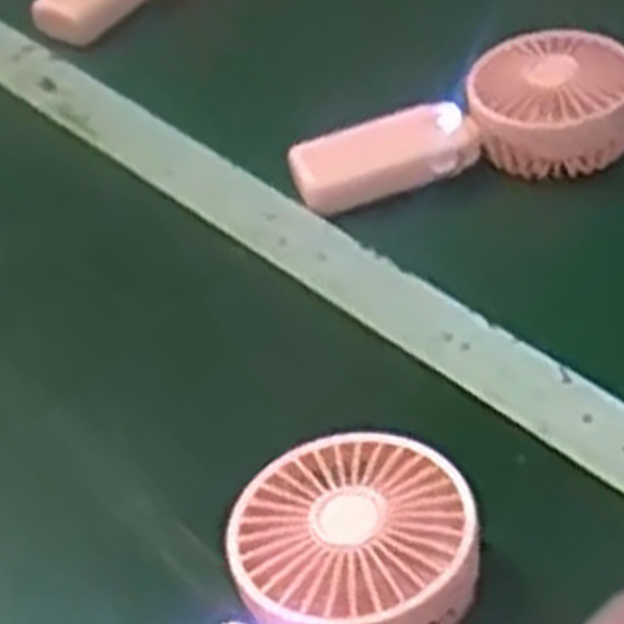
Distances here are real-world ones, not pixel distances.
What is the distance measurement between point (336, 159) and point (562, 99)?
0.379ft

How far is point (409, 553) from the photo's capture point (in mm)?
500

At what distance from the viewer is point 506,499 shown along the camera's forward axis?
0.569m

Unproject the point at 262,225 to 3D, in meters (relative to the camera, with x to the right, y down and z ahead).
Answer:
(-0.024, -0.042, 0.712)

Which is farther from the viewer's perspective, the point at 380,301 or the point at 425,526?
the point at 380,301

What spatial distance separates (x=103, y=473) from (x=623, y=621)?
0.930ft

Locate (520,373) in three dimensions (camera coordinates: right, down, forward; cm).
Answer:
(9.0, 2.6, 61.8)

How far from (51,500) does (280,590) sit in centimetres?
13.2

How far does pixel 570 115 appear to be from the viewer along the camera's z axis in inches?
28.02

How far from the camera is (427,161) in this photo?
726 millimetres

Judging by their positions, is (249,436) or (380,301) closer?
(249,436)

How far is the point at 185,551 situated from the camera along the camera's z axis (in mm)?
548

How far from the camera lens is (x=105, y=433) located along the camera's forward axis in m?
0.607

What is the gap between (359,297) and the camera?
0.672m

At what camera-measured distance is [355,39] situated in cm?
91.8

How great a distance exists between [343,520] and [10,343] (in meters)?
0.227

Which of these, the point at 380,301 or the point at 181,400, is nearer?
the point at 181,400

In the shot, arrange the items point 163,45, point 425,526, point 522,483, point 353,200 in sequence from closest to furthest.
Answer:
point 425,526 < point 522,483 < point 353,200 < point 163,45

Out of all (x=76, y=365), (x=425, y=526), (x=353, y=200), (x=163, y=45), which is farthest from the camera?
(x=163, y=45)

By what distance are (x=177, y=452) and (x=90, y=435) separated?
47mm

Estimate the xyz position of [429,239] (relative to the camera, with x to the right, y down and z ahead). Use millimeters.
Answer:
(61, -37, 747)

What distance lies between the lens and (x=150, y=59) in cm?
94.3
